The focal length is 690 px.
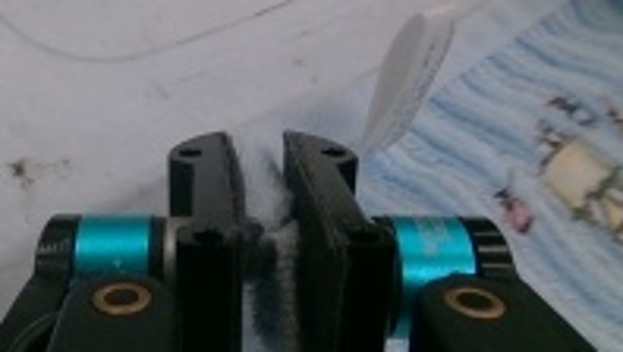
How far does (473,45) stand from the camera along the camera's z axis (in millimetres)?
228

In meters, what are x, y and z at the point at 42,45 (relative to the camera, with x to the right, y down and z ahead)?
(-0.064, -0.031, 0.154)

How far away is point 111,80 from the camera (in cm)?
15.8

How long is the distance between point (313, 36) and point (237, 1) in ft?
0.08

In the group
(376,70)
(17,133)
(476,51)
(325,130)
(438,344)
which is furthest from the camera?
(476,51)

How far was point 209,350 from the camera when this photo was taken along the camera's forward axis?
8.0cm

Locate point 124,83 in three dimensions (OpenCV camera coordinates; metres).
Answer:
(-0.045, -0.022, 0.159)

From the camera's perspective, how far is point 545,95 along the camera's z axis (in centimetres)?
22.6

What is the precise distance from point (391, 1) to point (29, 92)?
0.13m

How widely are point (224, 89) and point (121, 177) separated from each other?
4.1 centimetres

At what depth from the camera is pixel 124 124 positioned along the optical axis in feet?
0.50

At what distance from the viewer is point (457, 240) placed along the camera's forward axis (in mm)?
88

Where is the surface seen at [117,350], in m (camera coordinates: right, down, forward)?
(-0.018, 0.016, 0.060)

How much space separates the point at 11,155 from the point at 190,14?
69 mm

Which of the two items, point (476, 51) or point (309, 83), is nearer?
point (309, 83)

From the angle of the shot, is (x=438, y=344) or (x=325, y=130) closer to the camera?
(x=438, y=344)

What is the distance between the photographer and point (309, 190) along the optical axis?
9.6cm

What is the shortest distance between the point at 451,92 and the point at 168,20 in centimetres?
8.4

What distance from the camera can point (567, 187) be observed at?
0.680 ft

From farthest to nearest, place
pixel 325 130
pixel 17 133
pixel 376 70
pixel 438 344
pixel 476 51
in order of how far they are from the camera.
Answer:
1. pixel 476 51
2. pixel 376 70
3. pixel 325 130
4. pixel 17 133
5. pixel 438 344

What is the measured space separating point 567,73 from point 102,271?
0.641ft

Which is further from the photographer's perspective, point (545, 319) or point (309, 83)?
point (309, 83)

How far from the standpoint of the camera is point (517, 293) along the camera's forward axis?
0.08 meters
